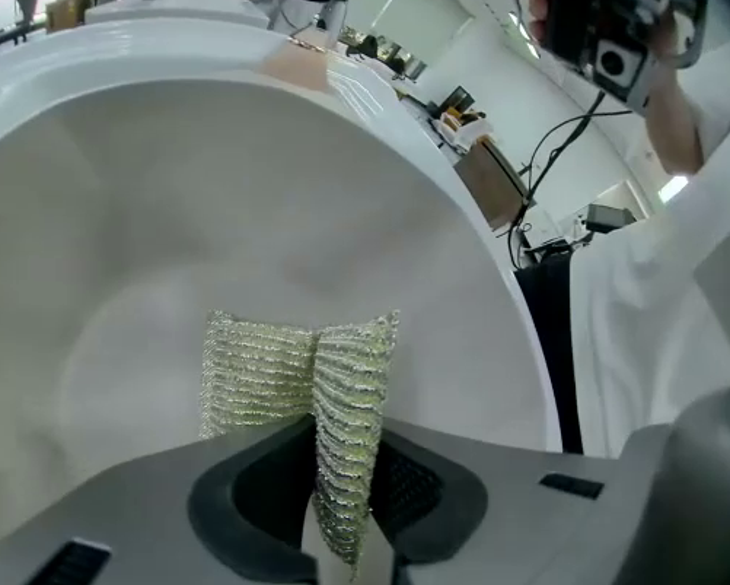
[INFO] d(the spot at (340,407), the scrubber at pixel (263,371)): 4.7 cm
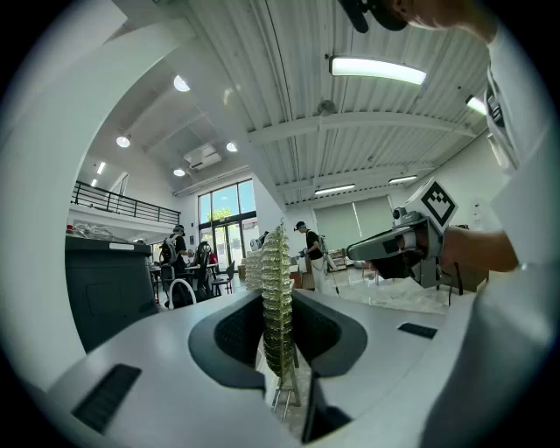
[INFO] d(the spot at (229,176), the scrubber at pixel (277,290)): 629.9 cm
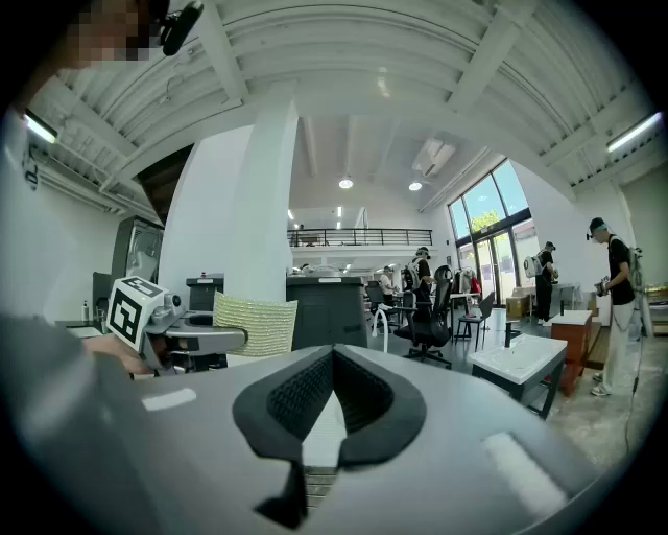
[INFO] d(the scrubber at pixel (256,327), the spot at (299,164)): 649.6 cm
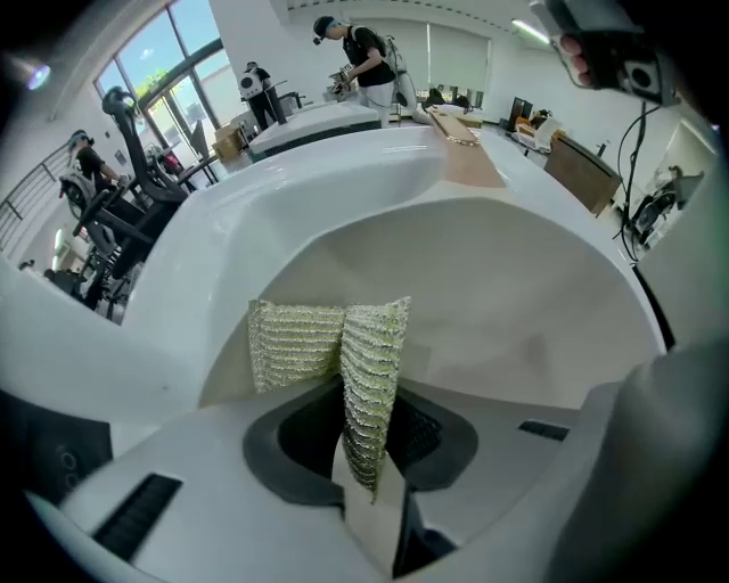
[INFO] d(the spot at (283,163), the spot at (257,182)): 3.9 cm
